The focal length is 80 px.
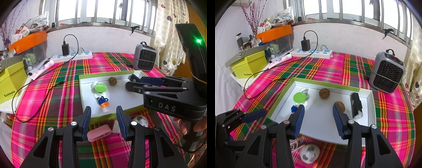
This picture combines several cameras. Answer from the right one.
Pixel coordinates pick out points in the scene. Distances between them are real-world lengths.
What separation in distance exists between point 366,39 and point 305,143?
0.584 metres

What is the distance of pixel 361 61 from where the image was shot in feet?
1.219

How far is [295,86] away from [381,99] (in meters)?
0.293

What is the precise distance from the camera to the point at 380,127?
5.44 inches

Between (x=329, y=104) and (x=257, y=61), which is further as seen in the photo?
(x=257, y=61)

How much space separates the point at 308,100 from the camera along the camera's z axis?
218mm

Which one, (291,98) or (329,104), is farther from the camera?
(291,98)

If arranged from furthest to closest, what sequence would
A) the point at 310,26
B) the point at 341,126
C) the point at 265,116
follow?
1. the point at 310,26
2. the point at 265,116
3. the point at 341,126

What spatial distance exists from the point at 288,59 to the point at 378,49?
0.569 meters

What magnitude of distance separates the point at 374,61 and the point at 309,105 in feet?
0.780

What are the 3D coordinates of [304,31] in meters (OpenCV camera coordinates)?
(-0.101, -0.404, 0.477)

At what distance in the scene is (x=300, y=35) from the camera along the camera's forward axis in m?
0.508

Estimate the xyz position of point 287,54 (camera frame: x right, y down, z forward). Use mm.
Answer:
(-214, -227, 490)

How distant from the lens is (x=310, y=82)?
0.234 m

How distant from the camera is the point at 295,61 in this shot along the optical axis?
39.7 centimetres

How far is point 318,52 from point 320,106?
0.304m

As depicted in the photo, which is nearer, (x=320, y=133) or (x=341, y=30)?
(x=320, y=133)

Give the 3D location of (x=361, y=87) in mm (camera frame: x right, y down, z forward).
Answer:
(146, 5, 239)

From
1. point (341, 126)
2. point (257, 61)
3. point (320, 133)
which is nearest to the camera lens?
point (341, 126)

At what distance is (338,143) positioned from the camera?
5.22 inches

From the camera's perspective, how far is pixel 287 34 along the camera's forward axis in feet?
1.416

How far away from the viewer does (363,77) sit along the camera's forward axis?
0.280 m

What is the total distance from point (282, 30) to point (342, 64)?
430mm
